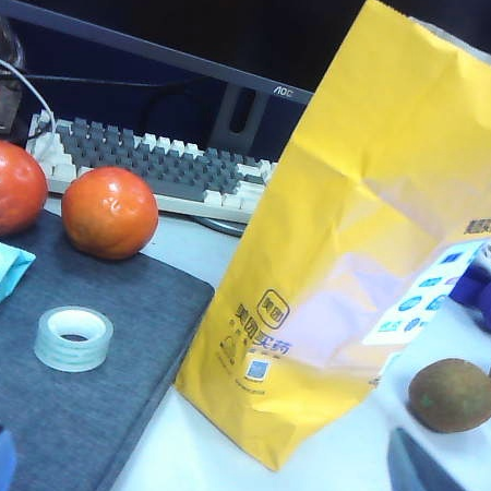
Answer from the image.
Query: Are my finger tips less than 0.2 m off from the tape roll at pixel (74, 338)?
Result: No
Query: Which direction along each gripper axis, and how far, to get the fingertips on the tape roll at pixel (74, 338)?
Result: 0.108 m to the left, 0.143 m down, 0.192 m forward
